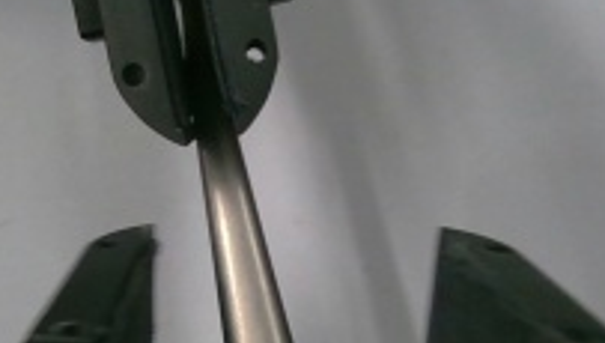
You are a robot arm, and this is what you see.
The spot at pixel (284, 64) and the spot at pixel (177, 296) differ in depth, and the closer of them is the spot at pixel (177, 296).
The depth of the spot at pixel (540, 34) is 20.4cm.
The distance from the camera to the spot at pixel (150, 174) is 18.8cm.
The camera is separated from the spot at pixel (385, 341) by 15.9cm.
